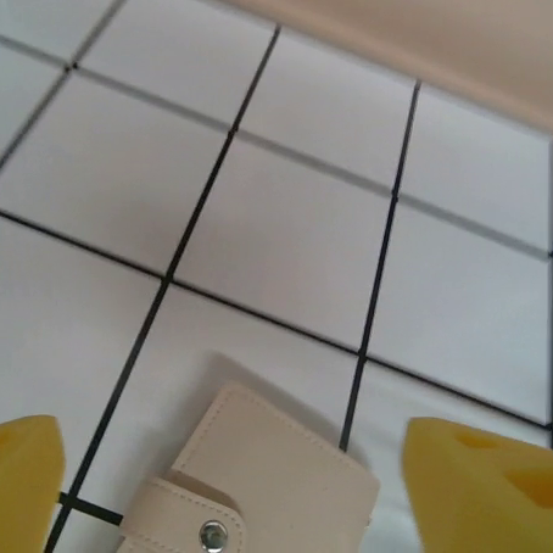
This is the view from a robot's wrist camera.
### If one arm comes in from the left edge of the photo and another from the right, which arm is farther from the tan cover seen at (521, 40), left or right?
left

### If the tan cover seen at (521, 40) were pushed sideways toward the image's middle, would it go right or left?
left

